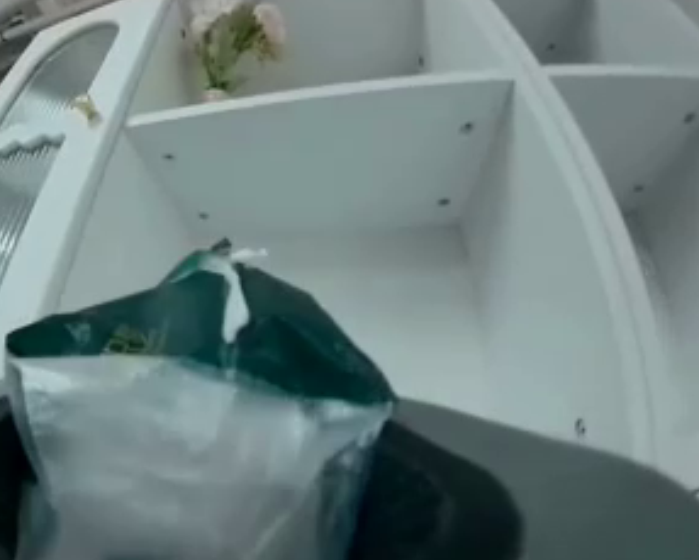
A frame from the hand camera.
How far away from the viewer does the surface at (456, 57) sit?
About 46.6 cm.
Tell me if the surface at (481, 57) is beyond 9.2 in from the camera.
Yes.
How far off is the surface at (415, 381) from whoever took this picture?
About 47.7 cm.
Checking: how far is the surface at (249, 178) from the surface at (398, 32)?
About 40.5 cm.
